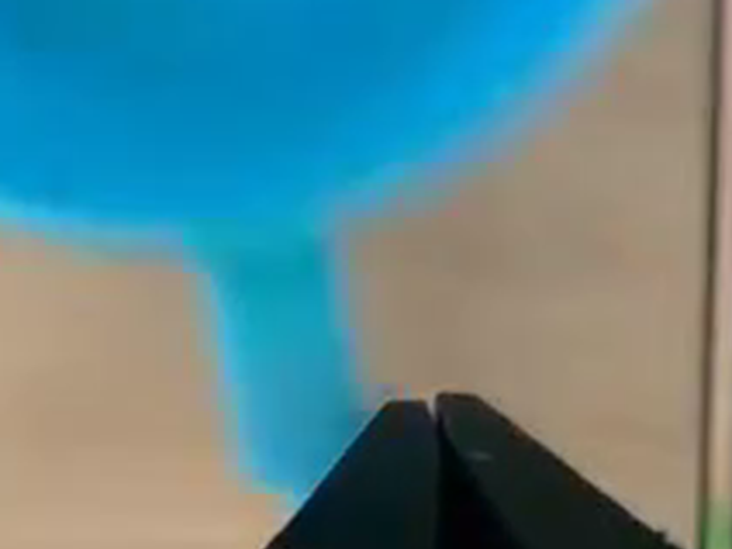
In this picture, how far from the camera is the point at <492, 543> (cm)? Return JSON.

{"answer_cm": 7.4}

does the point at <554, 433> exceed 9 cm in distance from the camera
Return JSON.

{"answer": true}

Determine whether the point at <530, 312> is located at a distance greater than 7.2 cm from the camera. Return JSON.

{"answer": true}

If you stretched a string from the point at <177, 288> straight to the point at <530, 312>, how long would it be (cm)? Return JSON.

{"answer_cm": 5.3}

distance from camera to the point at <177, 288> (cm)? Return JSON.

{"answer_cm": 16.6}

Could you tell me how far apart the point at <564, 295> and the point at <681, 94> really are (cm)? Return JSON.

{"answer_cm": 3.5}

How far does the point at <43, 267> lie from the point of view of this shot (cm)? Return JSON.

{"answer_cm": 16.4}

